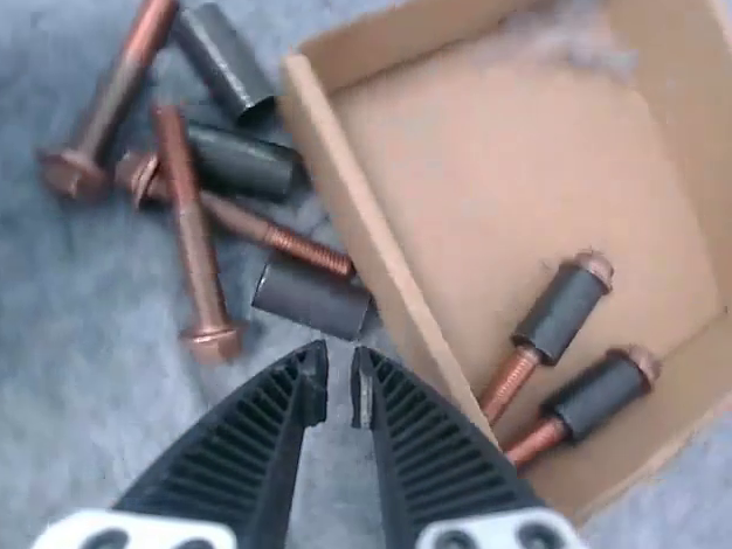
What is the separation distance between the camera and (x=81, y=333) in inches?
6.38

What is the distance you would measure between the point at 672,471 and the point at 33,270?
251mm

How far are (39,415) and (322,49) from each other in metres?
0.138

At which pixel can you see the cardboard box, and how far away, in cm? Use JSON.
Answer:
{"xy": [368, 275], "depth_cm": 17.0}

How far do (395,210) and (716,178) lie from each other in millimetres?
140

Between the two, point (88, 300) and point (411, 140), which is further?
point (411, 140)

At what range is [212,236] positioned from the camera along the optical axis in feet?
0.552

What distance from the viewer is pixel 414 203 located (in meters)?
0.204

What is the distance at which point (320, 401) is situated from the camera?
0.118 metres

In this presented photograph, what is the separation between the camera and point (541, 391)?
0.203 metres

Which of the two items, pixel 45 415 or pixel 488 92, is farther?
pixel 488 92

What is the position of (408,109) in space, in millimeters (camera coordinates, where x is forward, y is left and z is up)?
(207, -17, 65)

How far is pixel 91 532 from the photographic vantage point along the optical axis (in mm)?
72

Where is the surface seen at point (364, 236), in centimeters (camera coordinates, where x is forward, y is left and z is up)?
(15.5, 0.1, 1.1)

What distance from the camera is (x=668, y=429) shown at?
0.596ft

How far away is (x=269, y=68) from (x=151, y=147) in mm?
54

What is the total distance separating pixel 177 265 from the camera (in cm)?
17.2
